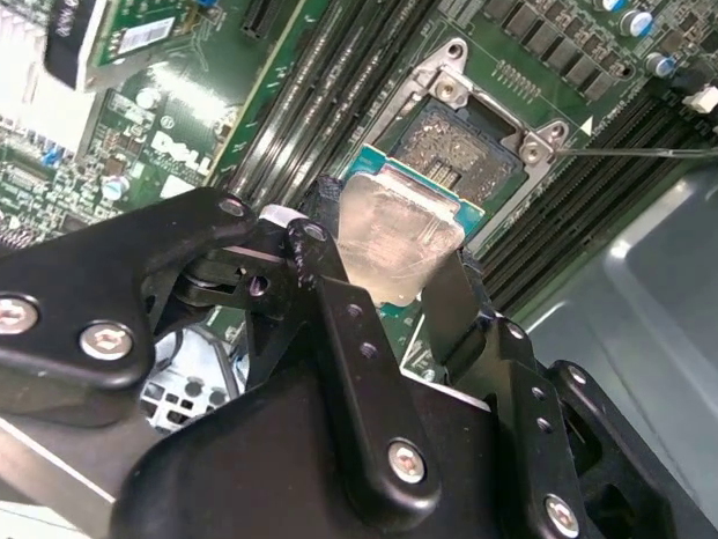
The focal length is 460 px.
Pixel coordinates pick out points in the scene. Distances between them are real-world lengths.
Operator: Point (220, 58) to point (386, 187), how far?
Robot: 9.4 cm
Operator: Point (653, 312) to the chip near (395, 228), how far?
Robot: 12.4 cm
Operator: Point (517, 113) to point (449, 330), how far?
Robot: 10.5 cm
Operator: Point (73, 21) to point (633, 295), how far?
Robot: 22.3 cm
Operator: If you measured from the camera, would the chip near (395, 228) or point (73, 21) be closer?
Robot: Point (73, 21)
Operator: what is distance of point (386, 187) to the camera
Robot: 13.6 cm
